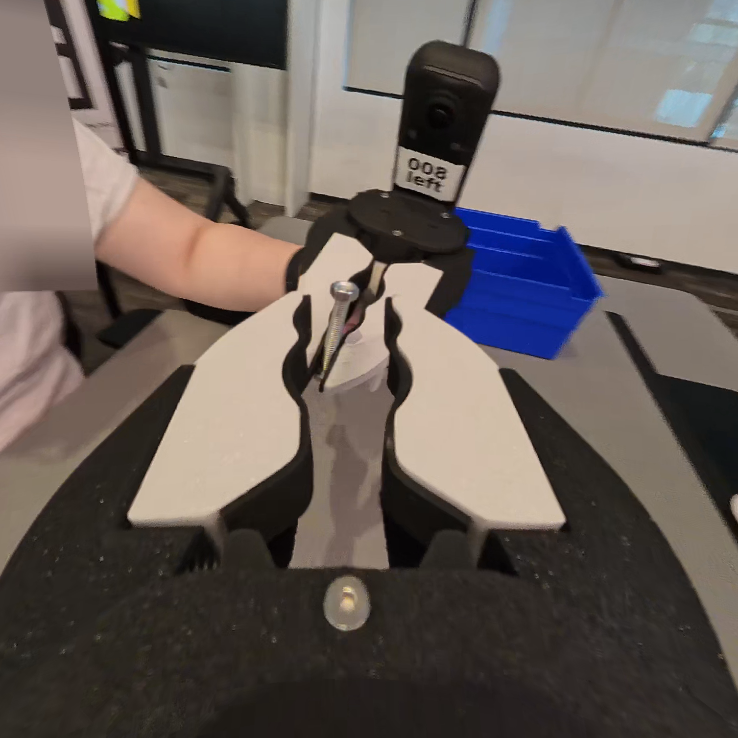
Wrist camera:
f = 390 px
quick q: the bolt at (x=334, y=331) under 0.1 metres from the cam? nope
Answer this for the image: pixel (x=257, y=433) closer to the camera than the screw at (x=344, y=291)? yep
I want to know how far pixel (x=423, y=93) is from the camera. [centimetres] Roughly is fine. I'd estimate 18 centimetres.
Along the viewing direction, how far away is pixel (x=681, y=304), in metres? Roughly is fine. About 0.66 metres.
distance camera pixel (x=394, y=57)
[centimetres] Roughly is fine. Estimated at 226 centimetres.
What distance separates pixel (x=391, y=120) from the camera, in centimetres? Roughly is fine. Approximately 244 centimetres.
